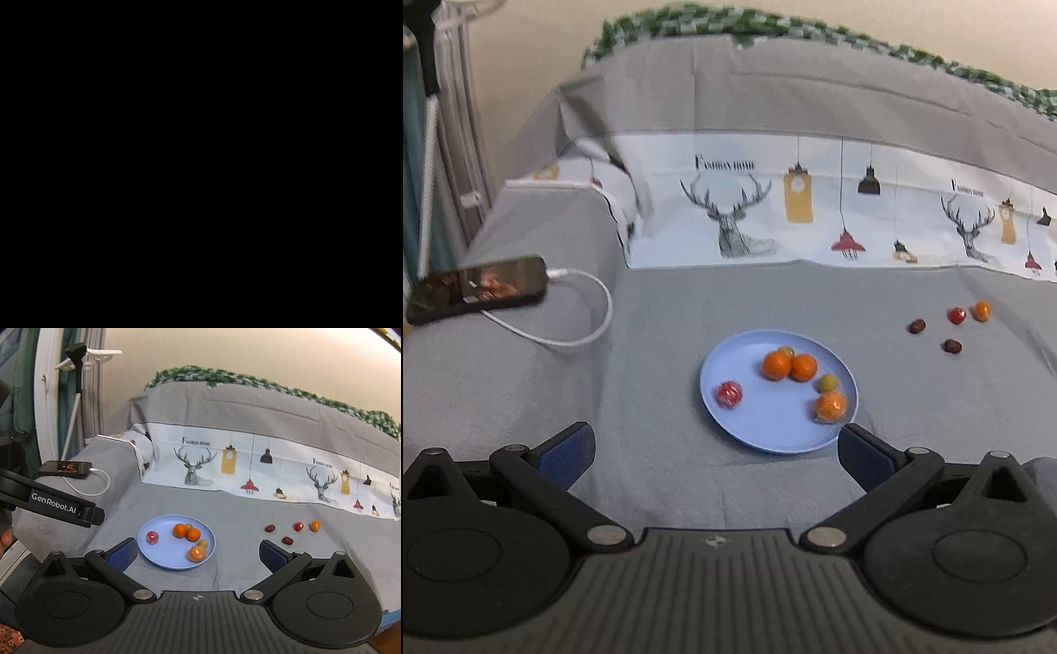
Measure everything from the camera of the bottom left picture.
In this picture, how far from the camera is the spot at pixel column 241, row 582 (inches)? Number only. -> 15.2
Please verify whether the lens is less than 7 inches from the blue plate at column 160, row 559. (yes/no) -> no
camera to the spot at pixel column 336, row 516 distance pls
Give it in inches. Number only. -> 24.6
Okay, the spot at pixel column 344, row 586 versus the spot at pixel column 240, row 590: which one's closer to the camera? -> spot at pixel column 344, row 586
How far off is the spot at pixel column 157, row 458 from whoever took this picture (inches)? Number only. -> 31.8
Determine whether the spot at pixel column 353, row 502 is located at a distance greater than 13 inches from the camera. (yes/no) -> yes
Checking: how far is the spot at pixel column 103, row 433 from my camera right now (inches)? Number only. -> 43.2
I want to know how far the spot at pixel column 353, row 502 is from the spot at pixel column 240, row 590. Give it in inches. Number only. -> 31.3
